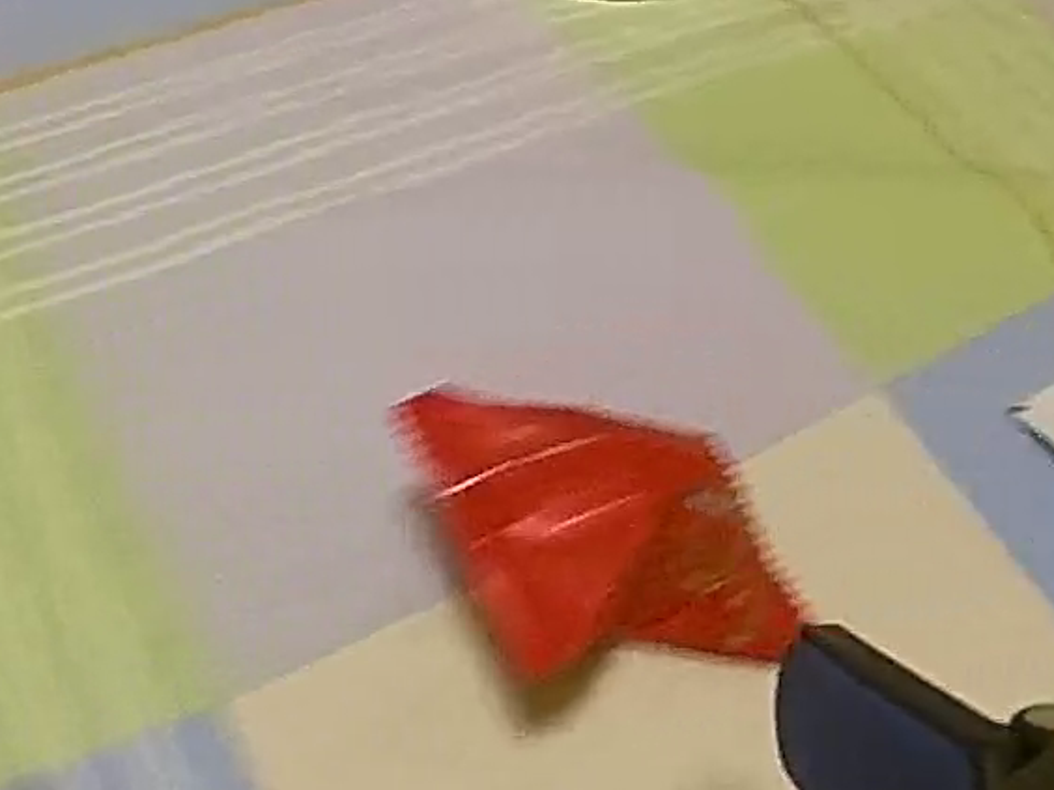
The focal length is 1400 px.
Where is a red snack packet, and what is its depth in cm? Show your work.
Location: (587, 527)
Opposite edges: (466, 582), (730, 471)
Size in the image = √((730 − 466)² + (582 − 471)²) = 286 px
Actual size ≈ 4.6 cm
Depth = focal length × actual size ÷ size in the image = 1400 × 4.6 ÷ 286 = 22.5 cm
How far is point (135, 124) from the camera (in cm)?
31.6
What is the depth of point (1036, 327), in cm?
27.8
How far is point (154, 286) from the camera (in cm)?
28.1
